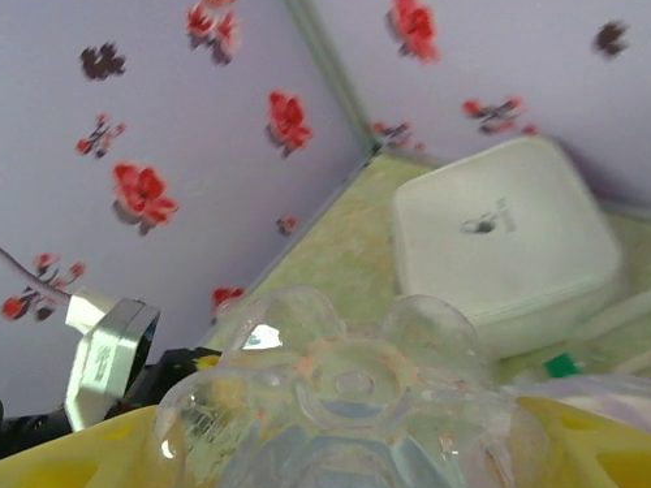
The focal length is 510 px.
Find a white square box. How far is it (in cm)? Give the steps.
Pixel: (505, 237)
Endpoints: (403, 293), (602, 214)
Apparent size = √((602 - 403)² + (293 - 214)²) = 214 px
Actual size ≈ 23.3 cm
Distance from the camera = focal length · actual size / apparent size = 510 · 23.3 / 214 = 55.5 cm
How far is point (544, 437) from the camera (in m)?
0.082
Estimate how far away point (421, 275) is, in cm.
59.5
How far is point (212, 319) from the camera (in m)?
0.898
